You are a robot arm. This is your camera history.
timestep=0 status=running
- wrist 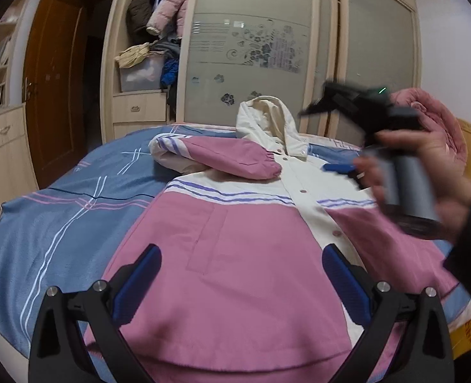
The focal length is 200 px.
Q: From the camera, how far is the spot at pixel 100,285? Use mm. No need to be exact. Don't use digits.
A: Sixty-three millimetres
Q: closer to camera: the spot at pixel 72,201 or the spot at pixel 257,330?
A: The spot at pixel 257,330
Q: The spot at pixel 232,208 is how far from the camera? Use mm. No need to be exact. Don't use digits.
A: Three hundred twenty millimetres
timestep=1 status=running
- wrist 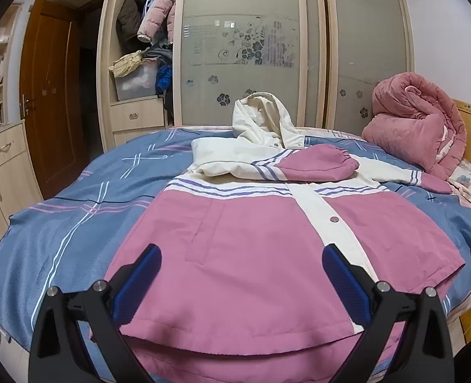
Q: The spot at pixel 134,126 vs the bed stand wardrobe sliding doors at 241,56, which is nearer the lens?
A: The bed stand wardrobe sliding doors at 241,56
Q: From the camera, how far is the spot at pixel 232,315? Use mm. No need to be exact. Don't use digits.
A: One hundred forty-eight millimetres
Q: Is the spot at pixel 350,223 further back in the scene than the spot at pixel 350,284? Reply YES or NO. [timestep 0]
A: YES
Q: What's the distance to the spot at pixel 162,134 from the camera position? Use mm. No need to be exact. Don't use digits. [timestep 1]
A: Seven hundred ninety-two millimetres
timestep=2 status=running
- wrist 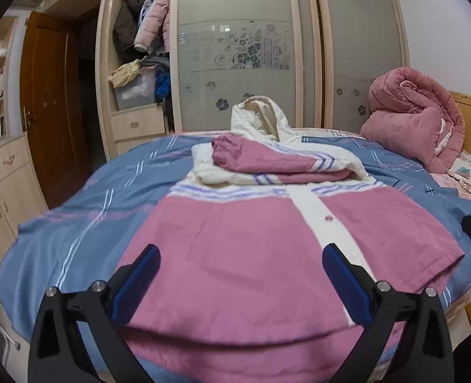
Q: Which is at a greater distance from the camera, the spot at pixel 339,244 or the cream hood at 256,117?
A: The cream hood at 256,117
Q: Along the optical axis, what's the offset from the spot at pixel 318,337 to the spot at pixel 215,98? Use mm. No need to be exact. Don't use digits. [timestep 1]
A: Nine hundred sixty-two millimetres
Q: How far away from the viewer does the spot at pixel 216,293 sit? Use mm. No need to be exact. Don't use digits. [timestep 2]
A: One hundred eighty millimetres
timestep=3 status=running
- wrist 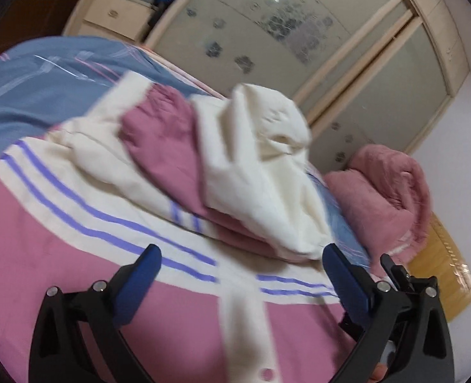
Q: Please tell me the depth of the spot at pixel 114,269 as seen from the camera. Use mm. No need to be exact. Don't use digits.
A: One hundred nine millimetres
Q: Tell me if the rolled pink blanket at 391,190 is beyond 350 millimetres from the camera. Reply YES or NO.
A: YES
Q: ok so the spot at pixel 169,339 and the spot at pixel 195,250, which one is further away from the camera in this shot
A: The spot at pixel 195,250
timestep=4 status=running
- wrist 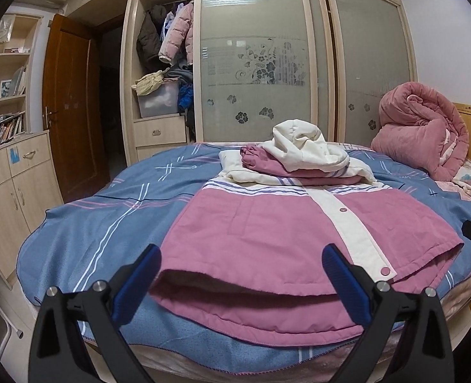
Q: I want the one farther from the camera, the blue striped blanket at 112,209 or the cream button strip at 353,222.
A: The blue striped blanket
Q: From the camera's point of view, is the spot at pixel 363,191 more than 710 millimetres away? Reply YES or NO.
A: NO
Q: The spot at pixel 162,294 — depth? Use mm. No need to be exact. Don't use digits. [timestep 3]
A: One hundred twenty-one millimetres
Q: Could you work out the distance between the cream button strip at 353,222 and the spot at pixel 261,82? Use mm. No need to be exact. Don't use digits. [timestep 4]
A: One thousand one hundred twenty-eight millimetres
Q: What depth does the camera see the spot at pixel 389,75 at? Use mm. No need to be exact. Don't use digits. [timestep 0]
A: Nine hundred twenty-five millimetres
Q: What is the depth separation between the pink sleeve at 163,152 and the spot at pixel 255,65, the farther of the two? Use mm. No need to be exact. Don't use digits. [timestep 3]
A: Six hundred twenty-six millimetres
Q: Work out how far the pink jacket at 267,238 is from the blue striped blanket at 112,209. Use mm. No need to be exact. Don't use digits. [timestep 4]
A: Three hundred thirty-three millimetres
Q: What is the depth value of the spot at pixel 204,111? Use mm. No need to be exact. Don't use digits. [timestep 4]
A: One thousand two hundred twenty-one millimetres
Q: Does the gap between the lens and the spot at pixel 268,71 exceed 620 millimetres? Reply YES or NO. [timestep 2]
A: YES
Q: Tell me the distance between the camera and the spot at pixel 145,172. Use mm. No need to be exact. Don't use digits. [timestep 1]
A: Four hundred sixty-six millimetres
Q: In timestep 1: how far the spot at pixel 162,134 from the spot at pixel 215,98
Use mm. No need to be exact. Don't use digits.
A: Four hundred seventy-nine millimetres
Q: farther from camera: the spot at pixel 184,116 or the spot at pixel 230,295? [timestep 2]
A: The spot at pixel 184,116
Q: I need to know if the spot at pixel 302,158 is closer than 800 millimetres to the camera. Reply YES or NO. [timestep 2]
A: YES
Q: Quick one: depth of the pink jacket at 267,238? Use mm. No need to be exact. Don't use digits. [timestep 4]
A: Two hundred sixty-four millimetres
